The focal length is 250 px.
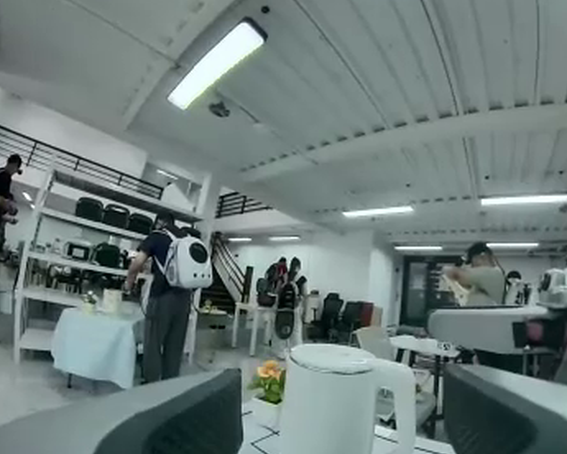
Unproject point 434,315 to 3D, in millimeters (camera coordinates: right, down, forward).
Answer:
(123, 73, 170)

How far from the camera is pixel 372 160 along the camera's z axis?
3.04 meters

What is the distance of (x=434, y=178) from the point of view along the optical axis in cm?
301.2

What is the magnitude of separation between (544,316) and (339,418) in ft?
0.86

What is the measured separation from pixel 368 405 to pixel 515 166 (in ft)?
11.14

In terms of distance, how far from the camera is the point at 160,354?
5.984ft

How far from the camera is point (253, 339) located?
139.99 inches

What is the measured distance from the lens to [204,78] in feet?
5.86

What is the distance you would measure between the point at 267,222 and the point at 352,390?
5310mm

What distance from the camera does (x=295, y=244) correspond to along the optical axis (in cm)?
573.5

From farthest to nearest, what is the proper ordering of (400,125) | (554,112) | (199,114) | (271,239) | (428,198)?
(271,239), (428,198), (199,114), (400,125), (554,112)

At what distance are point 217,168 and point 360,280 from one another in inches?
132.21

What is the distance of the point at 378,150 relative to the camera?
2551mm

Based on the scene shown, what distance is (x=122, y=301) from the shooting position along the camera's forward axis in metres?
2.48

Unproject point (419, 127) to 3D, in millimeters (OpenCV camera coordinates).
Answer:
(1287, -1025, 2128)

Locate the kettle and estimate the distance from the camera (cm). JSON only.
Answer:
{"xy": [327, 426], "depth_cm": 25.1}

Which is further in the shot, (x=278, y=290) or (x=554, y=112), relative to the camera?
(x=278, y=290)

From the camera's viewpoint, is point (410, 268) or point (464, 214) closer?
point (464, 214)
